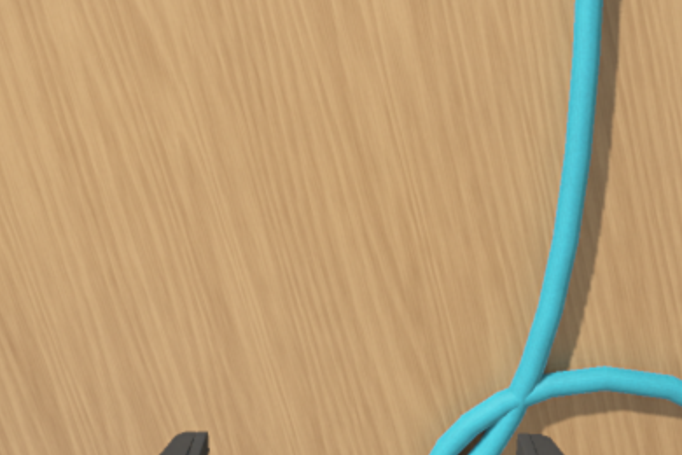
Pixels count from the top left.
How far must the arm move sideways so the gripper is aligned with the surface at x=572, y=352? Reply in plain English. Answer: Estimate: 5.8 cm right.
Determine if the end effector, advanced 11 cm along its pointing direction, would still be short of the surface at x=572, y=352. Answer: No.
